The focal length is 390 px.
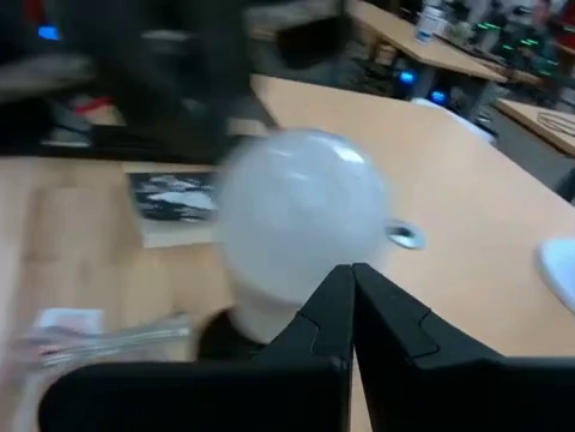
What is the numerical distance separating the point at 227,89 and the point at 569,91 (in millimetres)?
6033

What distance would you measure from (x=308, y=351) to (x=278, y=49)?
182mm

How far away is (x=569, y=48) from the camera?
4.405 metres

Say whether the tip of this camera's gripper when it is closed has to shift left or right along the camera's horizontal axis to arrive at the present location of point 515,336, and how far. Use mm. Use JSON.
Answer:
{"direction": "right", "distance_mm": 291}

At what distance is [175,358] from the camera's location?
37.0 centimetres

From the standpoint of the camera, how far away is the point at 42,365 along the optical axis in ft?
1.109

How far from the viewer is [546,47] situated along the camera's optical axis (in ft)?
10.095

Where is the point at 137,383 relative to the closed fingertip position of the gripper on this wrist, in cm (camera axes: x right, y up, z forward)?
(-3.4, 0.3, -7.2)

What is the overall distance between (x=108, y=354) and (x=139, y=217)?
16.9cm

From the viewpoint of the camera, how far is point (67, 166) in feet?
1.807

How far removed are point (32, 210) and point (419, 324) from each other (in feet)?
1.678

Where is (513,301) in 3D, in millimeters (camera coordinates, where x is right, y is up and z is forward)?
(344, -130, 563)

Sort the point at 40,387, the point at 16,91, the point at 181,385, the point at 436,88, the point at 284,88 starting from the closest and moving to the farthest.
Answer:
the point at 181,385
the point at 16,91
the point at 40,387
the point at 284,88
the point at 436,88

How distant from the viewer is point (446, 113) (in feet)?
4.256

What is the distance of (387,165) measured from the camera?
82.3 centimetres

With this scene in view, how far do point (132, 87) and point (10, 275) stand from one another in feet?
1.118

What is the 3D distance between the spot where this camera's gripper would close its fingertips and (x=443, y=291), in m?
0.489

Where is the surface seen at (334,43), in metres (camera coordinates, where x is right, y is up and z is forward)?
(0.026, 0.092, 0.206)

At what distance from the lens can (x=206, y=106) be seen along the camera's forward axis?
0.137 meters

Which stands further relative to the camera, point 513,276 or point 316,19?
point 513,276

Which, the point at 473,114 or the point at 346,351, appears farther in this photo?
the point at 473,114

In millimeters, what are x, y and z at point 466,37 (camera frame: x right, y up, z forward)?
(1377, 1368, 2861)

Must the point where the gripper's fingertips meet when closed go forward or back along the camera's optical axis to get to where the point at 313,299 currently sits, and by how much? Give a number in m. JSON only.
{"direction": "back", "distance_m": 0.026}

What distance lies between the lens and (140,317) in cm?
39.6

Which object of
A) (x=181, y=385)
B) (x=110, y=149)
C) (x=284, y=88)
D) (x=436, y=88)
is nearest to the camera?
(x=181, y=385)

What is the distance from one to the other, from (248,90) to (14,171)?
1.523 feet
